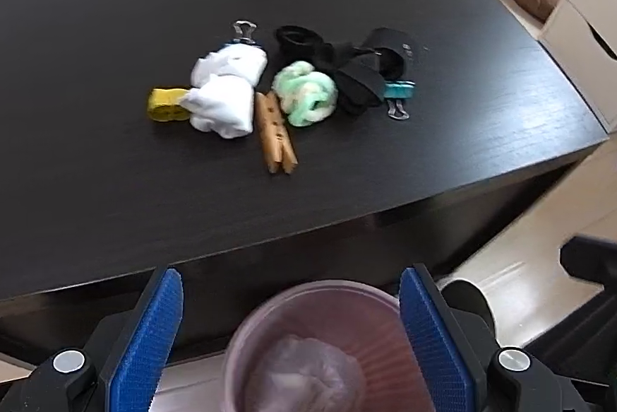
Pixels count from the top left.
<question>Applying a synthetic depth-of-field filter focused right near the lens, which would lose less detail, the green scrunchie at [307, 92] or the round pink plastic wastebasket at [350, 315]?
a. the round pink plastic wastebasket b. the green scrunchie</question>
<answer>b.</answer>
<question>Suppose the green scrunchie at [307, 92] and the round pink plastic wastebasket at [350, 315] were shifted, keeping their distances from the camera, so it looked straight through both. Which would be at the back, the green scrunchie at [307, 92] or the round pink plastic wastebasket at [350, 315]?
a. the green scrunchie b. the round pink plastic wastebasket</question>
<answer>b.</answer>
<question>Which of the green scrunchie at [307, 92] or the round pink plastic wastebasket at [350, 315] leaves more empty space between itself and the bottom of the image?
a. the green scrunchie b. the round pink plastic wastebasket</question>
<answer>a.</answer>
